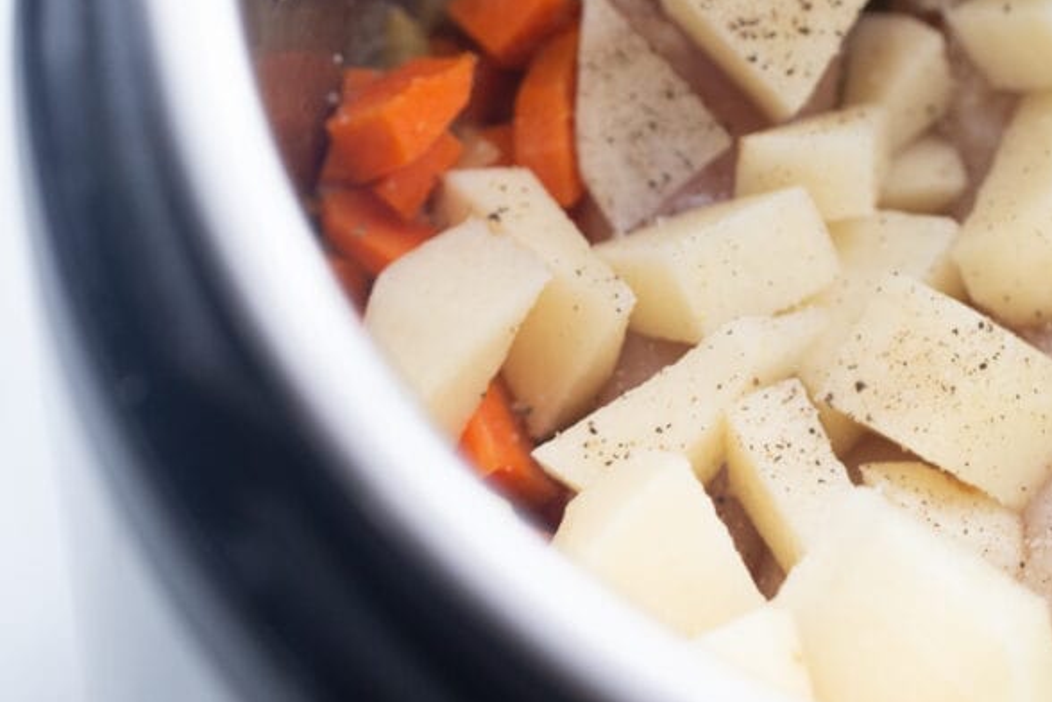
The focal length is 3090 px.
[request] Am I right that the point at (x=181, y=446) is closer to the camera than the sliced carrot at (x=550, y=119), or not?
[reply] yes
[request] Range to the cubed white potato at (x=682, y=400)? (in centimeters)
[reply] 39.1 centimeters
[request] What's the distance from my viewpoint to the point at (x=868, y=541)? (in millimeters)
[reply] 347 millimeters
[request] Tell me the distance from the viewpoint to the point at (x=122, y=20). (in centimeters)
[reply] 30.9 centimeters
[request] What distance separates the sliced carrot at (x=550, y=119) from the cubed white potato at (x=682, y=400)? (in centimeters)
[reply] 5.4 centimeters
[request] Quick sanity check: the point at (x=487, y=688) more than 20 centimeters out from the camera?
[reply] yes
